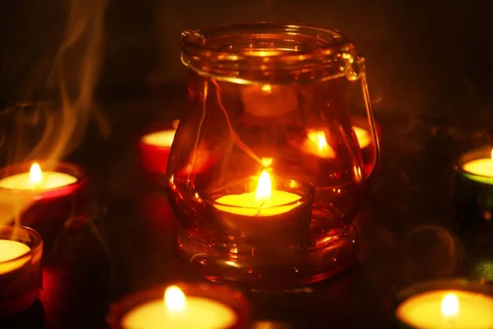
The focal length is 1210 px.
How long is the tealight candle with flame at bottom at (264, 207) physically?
38 mm.
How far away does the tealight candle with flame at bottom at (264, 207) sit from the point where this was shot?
465 mm.
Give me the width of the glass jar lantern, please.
82 mm.
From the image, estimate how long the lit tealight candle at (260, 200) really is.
34 mm.
